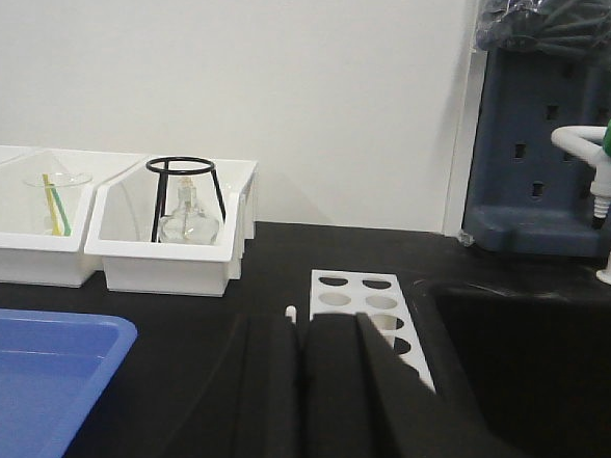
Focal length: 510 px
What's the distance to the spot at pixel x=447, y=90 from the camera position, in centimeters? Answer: Looks like 74.3 cm.
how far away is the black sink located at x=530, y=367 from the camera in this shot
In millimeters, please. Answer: That's 614 mm.
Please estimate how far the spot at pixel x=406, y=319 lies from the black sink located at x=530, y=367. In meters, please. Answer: Around 0.336 m, point to point.
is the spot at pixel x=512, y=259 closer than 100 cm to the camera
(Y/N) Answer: Y
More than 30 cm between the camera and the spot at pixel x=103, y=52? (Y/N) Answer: Y
